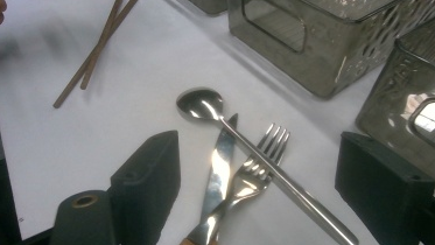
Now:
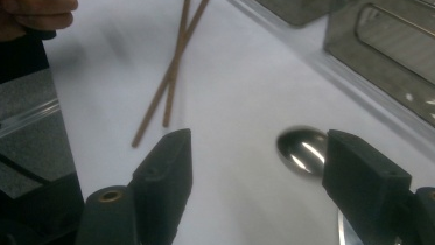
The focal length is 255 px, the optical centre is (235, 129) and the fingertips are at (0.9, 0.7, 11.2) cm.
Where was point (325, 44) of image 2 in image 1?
[230, 28]
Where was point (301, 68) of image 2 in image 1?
[209, 46]
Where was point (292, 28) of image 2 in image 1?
[208, 16]
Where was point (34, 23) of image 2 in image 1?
out of view
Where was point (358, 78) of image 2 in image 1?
[253, 52]
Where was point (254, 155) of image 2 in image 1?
[158, 109]
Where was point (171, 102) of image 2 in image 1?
[92, 71]
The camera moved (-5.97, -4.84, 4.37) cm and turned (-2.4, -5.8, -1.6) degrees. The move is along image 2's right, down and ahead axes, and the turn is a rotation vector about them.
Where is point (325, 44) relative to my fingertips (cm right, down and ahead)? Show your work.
Match in image 1: (230, 28)
Lens distortion: small
With the camera's turn undone = (230, 28) rotated by (2.4, 5.8, 1.6) degrees = (259, 15)
Shift in x = 259 - 325 = -66 px
Pixels from centre = 259 - 235 = 24 px
Depth = (focal length * move right - pixels from centre * move ahead) / shift = (255 * (-5.97) - 24 * 4.37) / (-66) = (-1522.35 - 104.88) / (-66) = -1627.23 / (-66) = 24.7 cm
Right of the camera ~ 8.9 cm
Down from the camera ~ -8.3 cm
Offset = (right, down, depth) - fingertips = (8.9, -8.3, 24.7) - (0.9, 0.7, 11.2) = (8.0, -9.0, 13.5) cm
Between the fingers? no
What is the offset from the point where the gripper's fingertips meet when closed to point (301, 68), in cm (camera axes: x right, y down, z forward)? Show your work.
Match in image 1: (209, 46)
Lens distortion: small
With the camera's turn undone = (209, 46) rotated by (2.4, 5.8, 1.6) degrees = (237, 34)
Shift in x = 237 - 301 = -64 px
Pixels from centre = 237 - 235 = 2 px
Depth = (focal length * move right - pixels from centre * move ahead) / shift = (255 * (-5.97) - 2 * 4.37) / (-64) = (-1522.35 - 8.74) / (-64) = -1531.09 / (-64) = 23.9 cm
Right of the camera = (x - centre x) * depth / focal length = (301 - 235) * 23.9 / 255 = 6.2 cm
Down from the camera = (y - centre y) * depth / focal length = (68 - 129) * 23.9 / 255 = -5.7 cm
Offset = (right, down, depth) - fingertips = (6.2, -5.7, 23.9) - (0.9, 0.7, 11.2) = (5.3, -6.4, 12.7) cm
Between the fingers? no
